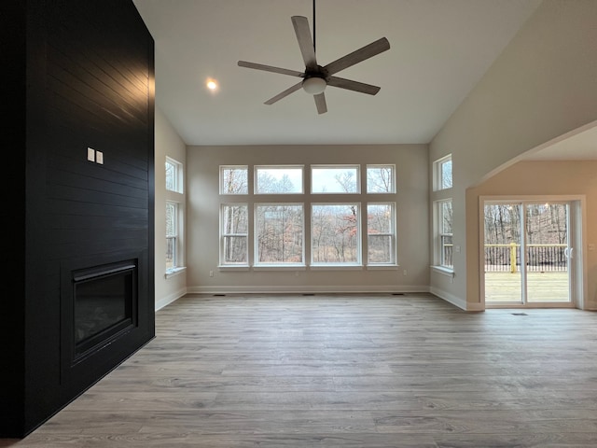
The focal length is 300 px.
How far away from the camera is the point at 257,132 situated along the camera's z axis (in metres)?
5.80

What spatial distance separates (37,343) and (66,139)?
61.0 inches

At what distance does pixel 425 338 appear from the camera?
369 cm

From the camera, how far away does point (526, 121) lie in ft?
11.8

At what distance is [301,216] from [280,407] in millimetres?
4464

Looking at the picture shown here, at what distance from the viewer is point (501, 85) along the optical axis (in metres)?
4.03

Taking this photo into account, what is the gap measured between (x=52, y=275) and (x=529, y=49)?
207 inches

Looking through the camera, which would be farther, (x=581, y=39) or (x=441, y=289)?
(x=441, y=289)

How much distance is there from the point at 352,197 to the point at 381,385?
430 centimetres

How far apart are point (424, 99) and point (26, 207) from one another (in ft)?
17.1

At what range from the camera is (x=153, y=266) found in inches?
151

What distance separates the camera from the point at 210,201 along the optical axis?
249 inches

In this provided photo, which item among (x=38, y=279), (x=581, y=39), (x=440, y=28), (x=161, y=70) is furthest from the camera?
(x=161, y=70)

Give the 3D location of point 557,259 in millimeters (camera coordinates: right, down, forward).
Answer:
(4463, 603, 5148)

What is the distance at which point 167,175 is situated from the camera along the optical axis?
18.6ft

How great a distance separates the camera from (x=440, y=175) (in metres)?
6.12

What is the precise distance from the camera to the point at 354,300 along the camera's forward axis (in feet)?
18.5

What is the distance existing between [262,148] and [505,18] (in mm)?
4335

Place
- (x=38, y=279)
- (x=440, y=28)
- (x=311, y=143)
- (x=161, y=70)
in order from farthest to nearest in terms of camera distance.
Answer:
(x=311, y=143)
(x=161, y=70)
(x=440, y=28)
(x=38, y=279)

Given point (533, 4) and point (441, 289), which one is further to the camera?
point (441, 289)

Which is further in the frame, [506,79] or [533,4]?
[506,79]

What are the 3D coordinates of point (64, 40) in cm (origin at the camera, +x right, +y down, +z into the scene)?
(-187, -147, 239)

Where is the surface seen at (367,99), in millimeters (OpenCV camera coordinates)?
(1121, -2036, 4883)
